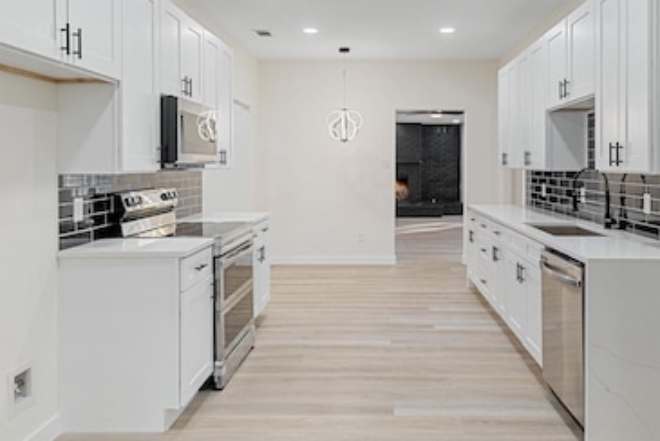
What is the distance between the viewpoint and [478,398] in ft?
11.0

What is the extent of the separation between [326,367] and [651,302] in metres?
2.09

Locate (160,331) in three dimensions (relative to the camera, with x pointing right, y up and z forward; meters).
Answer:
(-0.83, -0.54, 3.00)

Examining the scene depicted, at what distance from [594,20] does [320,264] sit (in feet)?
16.6

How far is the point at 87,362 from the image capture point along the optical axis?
120 inches

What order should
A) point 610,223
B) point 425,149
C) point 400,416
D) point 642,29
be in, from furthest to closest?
point 425,149 > point 610,223 > point 400,416 > point 642,29

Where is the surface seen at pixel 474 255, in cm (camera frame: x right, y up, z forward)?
(148, -35, 580)

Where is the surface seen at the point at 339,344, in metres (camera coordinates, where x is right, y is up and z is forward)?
(0.08, -0.90, 4.37)

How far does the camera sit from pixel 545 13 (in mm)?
5014

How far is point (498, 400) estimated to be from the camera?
10.9 feet

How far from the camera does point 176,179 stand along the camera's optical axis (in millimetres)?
4788

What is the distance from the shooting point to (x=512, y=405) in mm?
3235

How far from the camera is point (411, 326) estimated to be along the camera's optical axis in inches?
189

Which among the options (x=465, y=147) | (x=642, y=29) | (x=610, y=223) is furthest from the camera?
(x=465, y=147)

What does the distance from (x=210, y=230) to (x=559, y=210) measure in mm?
3168

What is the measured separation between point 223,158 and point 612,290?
314 centimetres

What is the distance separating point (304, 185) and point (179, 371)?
4.87 m

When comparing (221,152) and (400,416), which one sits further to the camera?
(221,152)

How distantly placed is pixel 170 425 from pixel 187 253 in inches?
34.9

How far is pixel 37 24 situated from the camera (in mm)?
2225

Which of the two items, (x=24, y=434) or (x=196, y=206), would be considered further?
(x=196, y=206)

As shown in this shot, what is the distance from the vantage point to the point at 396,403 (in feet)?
10.9

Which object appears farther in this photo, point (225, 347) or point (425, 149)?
point (425, 149)
